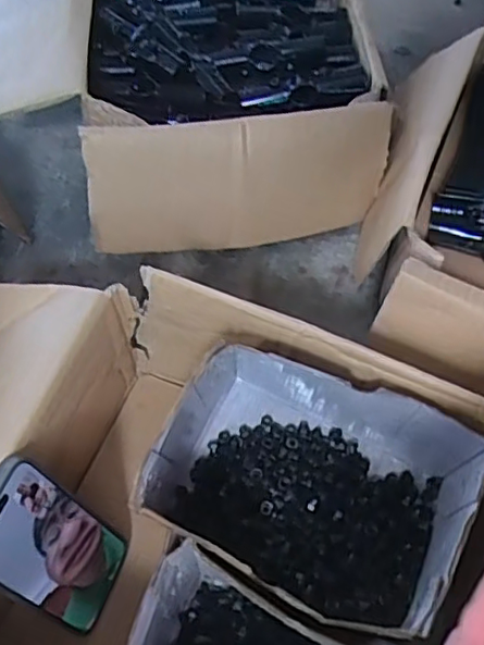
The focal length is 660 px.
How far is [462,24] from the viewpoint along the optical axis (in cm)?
93.5

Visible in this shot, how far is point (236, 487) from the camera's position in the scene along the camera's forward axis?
0.52 meters

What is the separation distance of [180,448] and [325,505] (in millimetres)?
128

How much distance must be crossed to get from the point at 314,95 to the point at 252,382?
1.024 ft

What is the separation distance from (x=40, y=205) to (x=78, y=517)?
38.7cm

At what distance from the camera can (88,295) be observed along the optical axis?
0.50 meters

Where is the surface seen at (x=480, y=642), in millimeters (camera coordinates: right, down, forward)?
(96, 129, 272)

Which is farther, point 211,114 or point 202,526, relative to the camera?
point 211,114

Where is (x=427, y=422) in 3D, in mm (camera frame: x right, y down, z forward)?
(135, 72, 481)

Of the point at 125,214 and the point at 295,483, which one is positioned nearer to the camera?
the point at 295,483

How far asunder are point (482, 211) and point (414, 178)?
7.3 centimetres

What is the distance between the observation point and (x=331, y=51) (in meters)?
0.73

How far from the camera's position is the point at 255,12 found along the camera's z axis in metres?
0.77

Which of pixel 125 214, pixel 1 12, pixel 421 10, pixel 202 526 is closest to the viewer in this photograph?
pixel 202 526

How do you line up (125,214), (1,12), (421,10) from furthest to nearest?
(421,10)
(1,12)
(125,214)

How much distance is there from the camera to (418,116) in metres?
0.66

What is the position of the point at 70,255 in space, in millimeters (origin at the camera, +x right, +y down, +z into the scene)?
(-181, -71, 687)

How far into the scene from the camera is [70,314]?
49.0 centimetres

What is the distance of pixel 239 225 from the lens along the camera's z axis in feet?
2.24

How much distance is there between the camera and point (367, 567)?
1.579ft

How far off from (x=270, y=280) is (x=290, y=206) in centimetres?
8.1

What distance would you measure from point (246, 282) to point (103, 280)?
147mm
